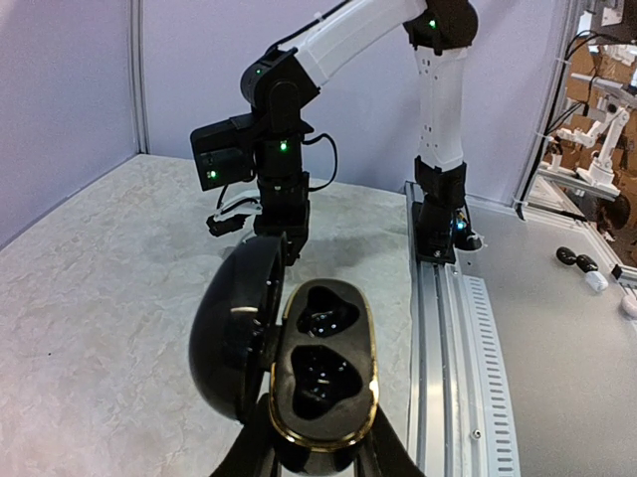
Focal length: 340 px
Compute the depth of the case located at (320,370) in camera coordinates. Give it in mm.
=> About 73 mm.
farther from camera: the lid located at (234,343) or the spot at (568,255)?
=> The spot at (568,255).
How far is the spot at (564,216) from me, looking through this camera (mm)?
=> About 756 mm.
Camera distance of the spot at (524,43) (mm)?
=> About 556 mm.
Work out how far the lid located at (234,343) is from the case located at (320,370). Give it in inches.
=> About 0.8 in.
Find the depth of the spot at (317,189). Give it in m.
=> About 0.660 m.
